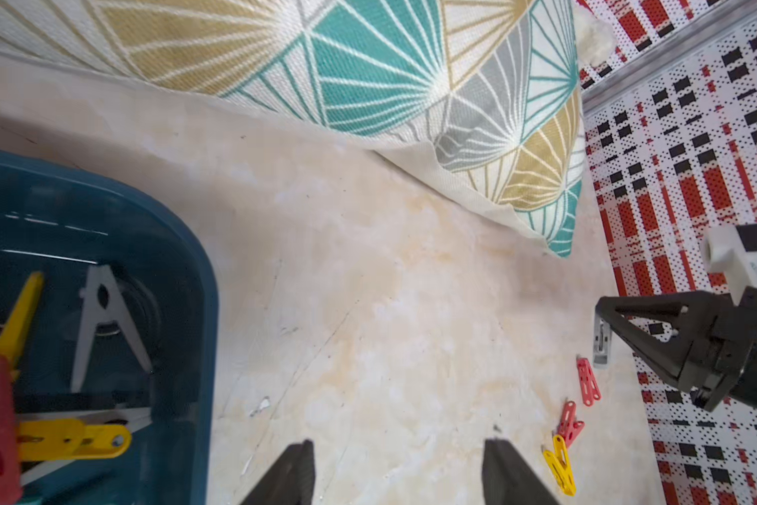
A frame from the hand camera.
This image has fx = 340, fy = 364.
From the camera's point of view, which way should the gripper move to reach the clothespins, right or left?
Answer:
left
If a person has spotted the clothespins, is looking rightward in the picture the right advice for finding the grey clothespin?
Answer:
yes
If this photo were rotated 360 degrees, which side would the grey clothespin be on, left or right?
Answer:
right
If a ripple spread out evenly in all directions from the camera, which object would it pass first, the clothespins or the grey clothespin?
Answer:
the clothespins
